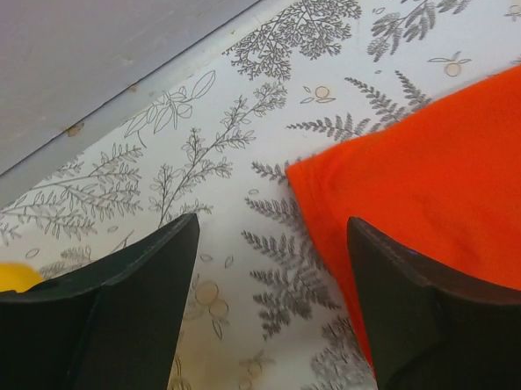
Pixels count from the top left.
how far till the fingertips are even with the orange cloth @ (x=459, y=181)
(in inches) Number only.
1.2

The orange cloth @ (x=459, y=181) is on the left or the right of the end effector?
right

